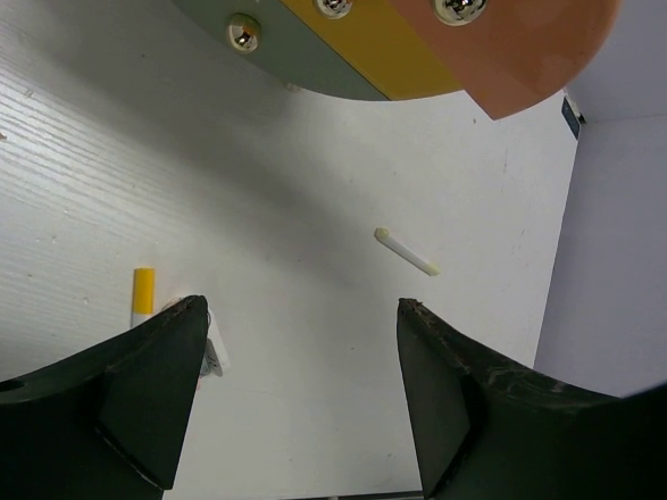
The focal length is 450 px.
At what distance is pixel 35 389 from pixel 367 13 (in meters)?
0.23

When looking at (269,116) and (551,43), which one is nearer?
(551,43)

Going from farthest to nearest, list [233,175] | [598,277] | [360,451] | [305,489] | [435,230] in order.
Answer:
1. [598,277]
2. [435,230]
3. [360,451]
4. [305,489]
5. [233,175]

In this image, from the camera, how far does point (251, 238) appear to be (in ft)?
1.18

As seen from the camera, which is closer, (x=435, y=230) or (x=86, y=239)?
(x=86, y=239)

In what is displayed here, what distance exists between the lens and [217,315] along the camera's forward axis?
34.3cm

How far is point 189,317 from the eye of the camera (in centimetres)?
12.8

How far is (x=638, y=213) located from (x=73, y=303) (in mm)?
931

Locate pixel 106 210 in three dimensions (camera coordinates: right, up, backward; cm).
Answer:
(-14.6, 2.5, -28.0)

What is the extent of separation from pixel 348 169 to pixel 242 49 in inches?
7.18

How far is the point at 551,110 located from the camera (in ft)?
2.60

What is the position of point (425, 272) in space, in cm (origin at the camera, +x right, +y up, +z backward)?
(11.1, -2.7, -54.3)

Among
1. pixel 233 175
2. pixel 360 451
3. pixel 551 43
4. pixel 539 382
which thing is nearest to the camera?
pixel 539 382

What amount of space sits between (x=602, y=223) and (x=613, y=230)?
0.92 inches

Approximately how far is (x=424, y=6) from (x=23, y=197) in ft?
0.77

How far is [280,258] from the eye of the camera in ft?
1.26

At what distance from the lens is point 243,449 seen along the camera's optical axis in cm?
36.9

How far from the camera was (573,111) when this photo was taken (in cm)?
89.1

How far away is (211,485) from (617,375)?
0.72m

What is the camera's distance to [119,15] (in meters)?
0.28

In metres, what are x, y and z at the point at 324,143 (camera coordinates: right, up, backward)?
(-0.009, 0.097, -0.410)

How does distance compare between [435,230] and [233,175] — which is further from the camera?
[435,230]

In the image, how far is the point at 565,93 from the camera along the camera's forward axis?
2.775ft
